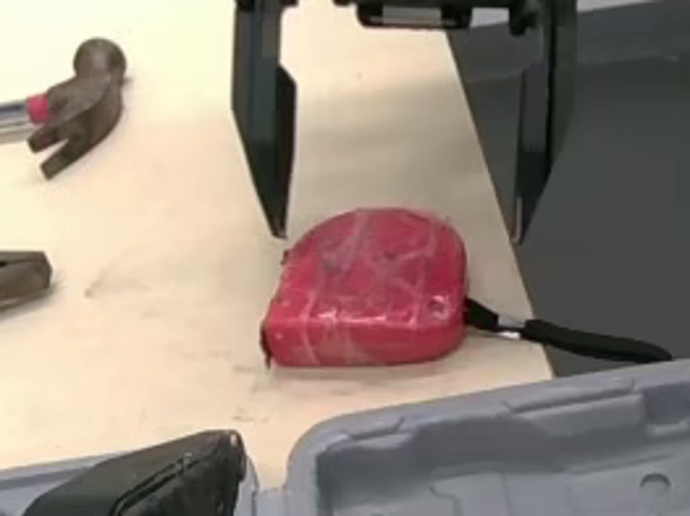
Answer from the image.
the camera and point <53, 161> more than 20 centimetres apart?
yes
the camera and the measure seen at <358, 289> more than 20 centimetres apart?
yes
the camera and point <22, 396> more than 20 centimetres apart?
yes
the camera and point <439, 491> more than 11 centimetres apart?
yes
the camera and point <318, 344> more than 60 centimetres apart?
no
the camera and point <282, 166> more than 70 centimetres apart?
no
